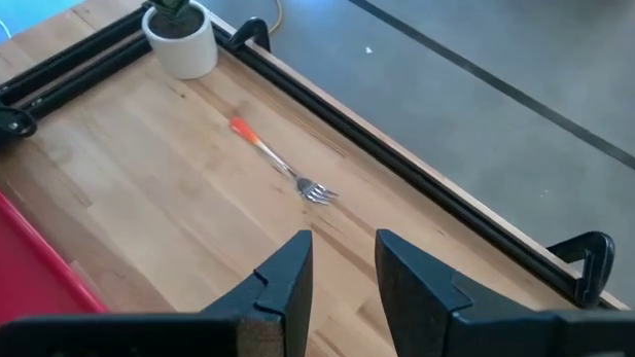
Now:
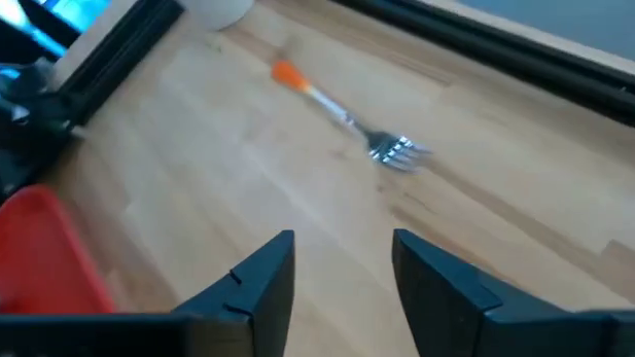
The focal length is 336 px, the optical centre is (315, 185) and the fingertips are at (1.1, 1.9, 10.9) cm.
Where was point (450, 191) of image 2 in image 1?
[344, 218]
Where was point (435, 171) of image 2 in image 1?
[336, 206]
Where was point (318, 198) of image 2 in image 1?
[263, 214]
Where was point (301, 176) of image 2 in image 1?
[250, 199]
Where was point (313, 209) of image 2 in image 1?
[258, 219]
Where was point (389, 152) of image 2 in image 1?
[311, 192]
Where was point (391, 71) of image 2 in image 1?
[312, 142]
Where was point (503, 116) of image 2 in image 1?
[372, 180]
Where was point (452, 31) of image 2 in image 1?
[347, 127]
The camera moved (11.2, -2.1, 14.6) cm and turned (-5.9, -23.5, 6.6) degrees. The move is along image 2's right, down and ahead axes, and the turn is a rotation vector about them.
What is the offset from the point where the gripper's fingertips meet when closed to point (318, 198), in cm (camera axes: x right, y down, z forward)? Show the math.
Match in image 1: (263, 214)
Lens distortion: small
Without the rotation = (263, 214) rotated by (5.9, 23.5, -6.6) degrees = (405, 177)
Disparity in x = 405 − 318 = 87 px
Pixels from centre = 405 − 315 = 90 px
Depth = (focal length × move right − pixels from centre × move ahead) / disparity = (336 × 11.2 − 90 × 14.6) / 87 = (3763.2 − 1314) / 87 = 2449.2 / 87 = 28.2 cm
Right of the camera = (x − centre x) × depth / focal length = (318 − 315) × 28.2 / 336 = 0.3 cm
Down from the camera = (y − centre y) × depth / focal length = (198 − 185) × 28.2 / 336 = 1.1 cm
From the fingertips = (right, down, depth) − fingertips = (0.3, 1.1, 28.2) − (1.1, 1.9, 10.9) = (-0.8, -0.8, 17.3) cm
If I closed now, would that point be between the fingertips? no
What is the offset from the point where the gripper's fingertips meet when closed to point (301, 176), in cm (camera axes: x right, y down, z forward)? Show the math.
Match in image 1: (250, 199)
Lens distortion: small
Without the rotation = (250, 199) rotated by (5.9, 23.5, -6.6) degrees = (390, 163)
Disparity in x = 390 − 301 = 89 px
Pixels from centre = 390 − 315 = 75 px
Depth = (focal length × move right − pixels from centre × move ahead) / disparity = (336 × 11.2 − 75 × 14.6) / 89 = (3763.2 − 1095) / 89 = 2668.2 / 89 = 30.0 cm
Right of the camera = (x − centre x) × depth / focal length = (301 − 315) × 30.0 / 336 = -1.2 cm
Down from the camera = (y − centre y) × depth / focal length = (176 − 185) × 30.0 / 336 = -0.8 cm
From the fingertips = (right, down, depth) − fingertips = (-1.2, -0.8, 30.0) − (1.1, 1.9, 10.9) = (-2.3, -2.7, 19.1) cm
If I closed now, would that point be between the fingertips? no
